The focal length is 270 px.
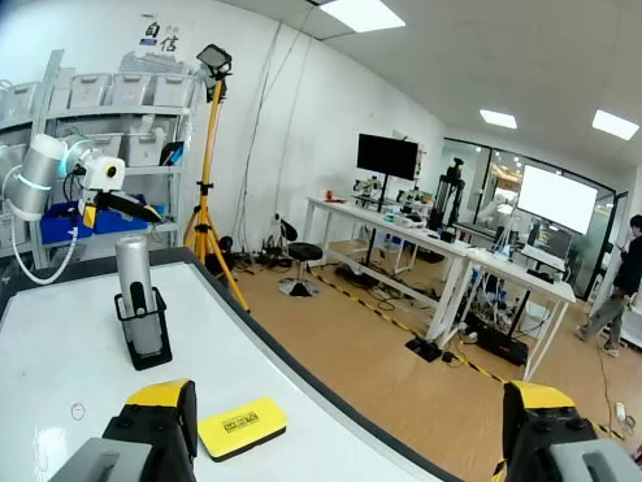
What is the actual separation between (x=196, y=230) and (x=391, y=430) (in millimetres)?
1717

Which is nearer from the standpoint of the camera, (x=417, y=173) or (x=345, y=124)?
(x=417, y=173)

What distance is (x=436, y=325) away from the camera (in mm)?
1794

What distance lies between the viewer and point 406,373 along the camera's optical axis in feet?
4.799

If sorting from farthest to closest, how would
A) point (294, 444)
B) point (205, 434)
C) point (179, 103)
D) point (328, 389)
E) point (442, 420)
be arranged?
1. point (179, 103)
2. point (442, 420)
3. point (328, 389)
4. point (294, 444)
5. point (205, 434)

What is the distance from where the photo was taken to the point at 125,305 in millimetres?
310

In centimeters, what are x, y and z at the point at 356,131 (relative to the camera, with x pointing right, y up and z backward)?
(45.8, 150.8, -353.7)

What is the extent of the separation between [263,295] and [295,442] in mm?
1949

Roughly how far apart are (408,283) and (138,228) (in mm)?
2664

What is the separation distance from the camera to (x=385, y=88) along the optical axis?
3.676 meters

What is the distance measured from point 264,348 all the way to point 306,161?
2.882m

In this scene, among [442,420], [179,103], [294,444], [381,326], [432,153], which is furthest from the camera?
[432,153]

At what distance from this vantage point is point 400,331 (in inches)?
75.86

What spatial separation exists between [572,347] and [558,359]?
514mm

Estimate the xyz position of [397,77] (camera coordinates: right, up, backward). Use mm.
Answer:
(1054, 2489, -3470)

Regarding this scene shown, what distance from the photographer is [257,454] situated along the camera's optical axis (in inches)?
9.54

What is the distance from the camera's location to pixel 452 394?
4.226 feet

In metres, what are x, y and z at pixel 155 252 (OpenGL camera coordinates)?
(-0.520, -0.024, -0.744)

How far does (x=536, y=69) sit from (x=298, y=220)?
10.783 ft

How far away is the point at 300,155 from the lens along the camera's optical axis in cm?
302.5

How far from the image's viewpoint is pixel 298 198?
3181mm

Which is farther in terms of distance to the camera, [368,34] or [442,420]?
[368,34]

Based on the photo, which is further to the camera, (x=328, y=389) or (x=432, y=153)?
(x=432, y=153)
